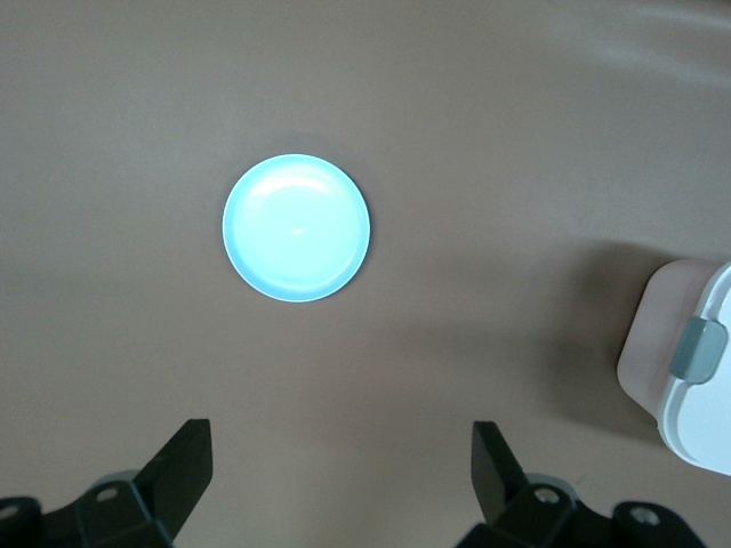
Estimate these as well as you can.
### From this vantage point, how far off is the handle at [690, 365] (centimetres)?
around 43.9 centimetres

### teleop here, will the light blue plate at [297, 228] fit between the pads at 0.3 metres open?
yes

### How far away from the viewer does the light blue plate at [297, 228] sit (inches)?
around 22.4 inches

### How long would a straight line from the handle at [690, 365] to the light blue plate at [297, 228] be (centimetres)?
around 45.9 centimetres

